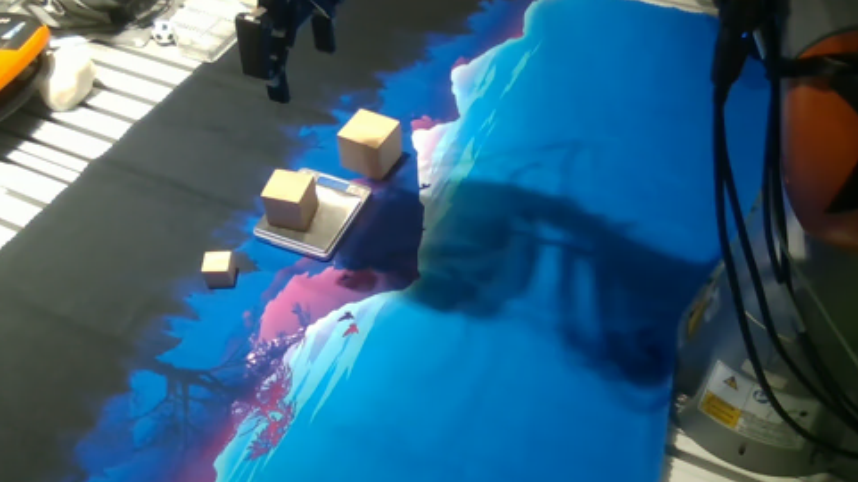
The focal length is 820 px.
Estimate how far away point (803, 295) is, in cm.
65.7
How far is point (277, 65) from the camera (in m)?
0.767
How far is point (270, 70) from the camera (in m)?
0.756
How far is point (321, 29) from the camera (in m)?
0.843
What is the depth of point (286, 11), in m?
0.753
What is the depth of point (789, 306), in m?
0.660
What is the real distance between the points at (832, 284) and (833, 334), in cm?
3.9
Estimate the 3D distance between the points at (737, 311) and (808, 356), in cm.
6.4
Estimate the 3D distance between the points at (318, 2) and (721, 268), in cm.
44.6
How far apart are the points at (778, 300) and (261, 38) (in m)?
0.492
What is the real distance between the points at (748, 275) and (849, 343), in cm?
9.1
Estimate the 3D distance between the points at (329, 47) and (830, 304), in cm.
53.0
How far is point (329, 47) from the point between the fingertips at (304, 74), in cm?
4.4
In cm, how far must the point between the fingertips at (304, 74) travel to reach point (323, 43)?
4.4
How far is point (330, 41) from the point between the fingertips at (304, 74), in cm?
4.6
